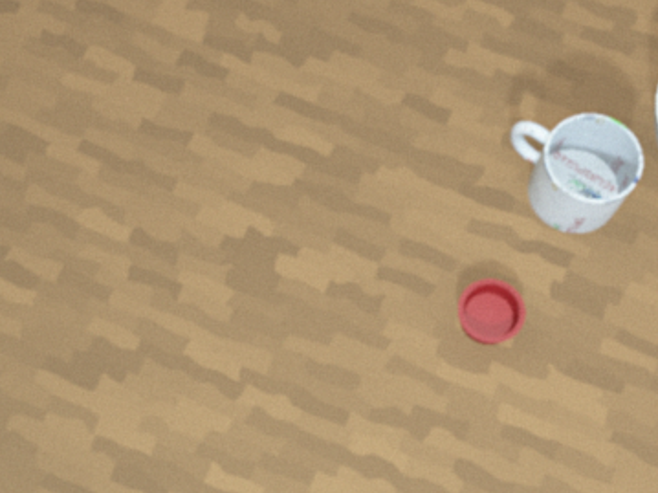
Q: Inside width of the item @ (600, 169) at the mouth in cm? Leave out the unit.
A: 6.9
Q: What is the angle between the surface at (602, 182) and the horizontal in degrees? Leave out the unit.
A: 0
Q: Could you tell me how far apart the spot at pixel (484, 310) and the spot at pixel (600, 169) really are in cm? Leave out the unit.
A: 15.5
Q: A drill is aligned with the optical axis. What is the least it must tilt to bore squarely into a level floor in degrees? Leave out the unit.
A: 22
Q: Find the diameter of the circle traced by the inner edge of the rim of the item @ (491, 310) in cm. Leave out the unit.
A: 4.3
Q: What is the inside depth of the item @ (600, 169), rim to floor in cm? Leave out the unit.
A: 5.4
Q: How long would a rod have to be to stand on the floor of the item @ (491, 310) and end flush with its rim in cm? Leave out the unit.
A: 1.4
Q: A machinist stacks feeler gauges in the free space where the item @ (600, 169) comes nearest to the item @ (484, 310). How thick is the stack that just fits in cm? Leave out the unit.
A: 6.8
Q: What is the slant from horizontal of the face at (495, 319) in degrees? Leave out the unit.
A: 0
